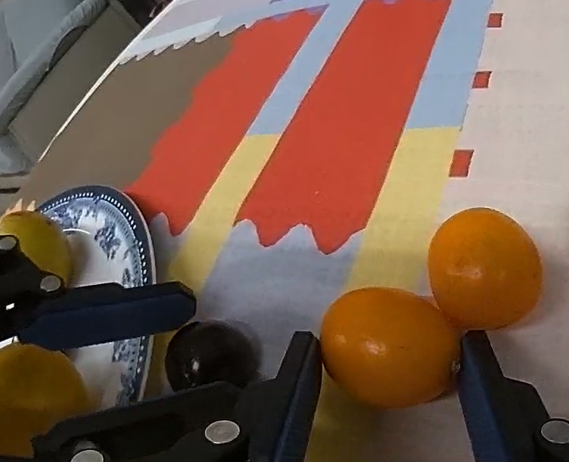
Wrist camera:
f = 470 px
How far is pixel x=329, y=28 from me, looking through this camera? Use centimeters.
26.9
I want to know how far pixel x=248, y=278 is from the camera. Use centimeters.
18.0
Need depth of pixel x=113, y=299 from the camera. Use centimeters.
14.0
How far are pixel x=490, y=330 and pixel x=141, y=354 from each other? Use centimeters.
12.2
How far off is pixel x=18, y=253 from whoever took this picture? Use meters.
0.147
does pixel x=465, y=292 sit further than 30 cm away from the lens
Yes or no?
No.
